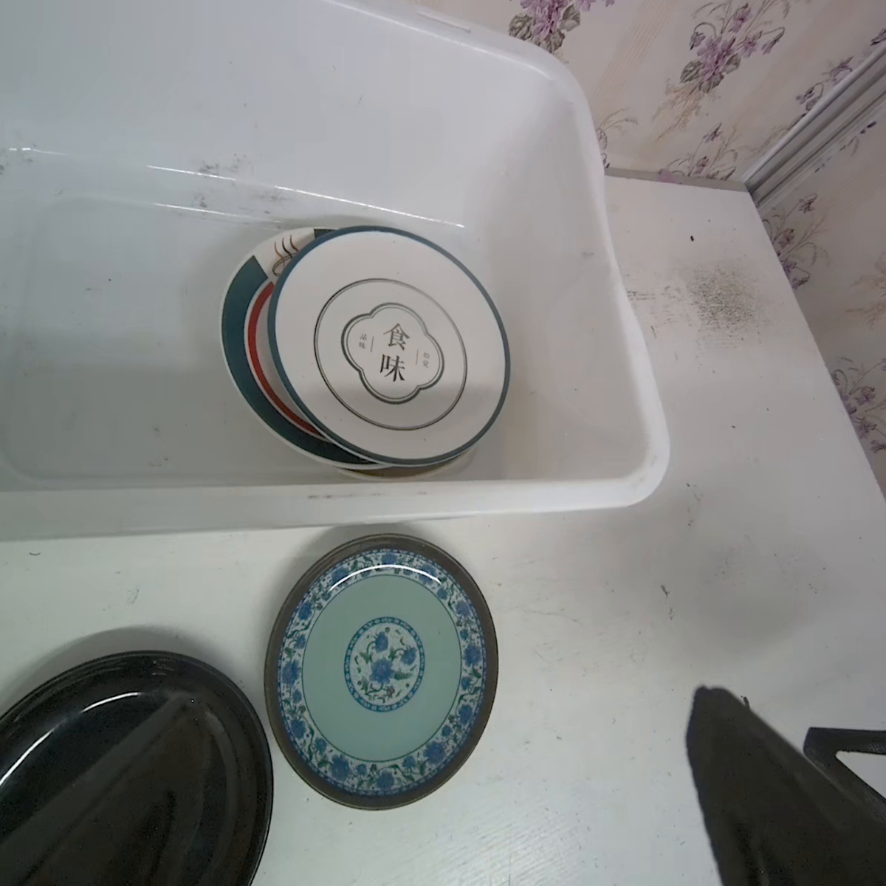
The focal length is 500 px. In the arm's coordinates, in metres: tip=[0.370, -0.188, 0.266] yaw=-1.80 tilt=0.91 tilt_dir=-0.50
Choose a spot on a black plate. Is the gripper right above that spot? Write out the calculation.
Black plate: pixel (114, 783)
Going straight down, the gripper lands at: (322, 678)
Gap right in the picture ~ -0.053 m
Gap up in the picture ~ -0.005 m
Picture right, in the arm's axes = (cos(yaw), sin(yaw)) = (cos(-1.80), sin(-1.80)) = (-0.227, -0.974)
Picture up, in the arm's axes = (-sin(yaw), cos(yaw)) = (0.974, -0.227)
Move = gap right * picture right + gap up * picture up = -0.053 * (-0.227, -0.974) + (-0.005) * (0.974, -0.227) = (0.007, 0.053) m
Target = tip + move = (0.370, -0.188) + (0.007, 0.053) = (0.377, -0.135) m
Length of the move = sqrt(0.007**2 + 0.053**2) = 0.053 m
Lined up (within 0.02 m)? 0.053 >= 0.02, so no
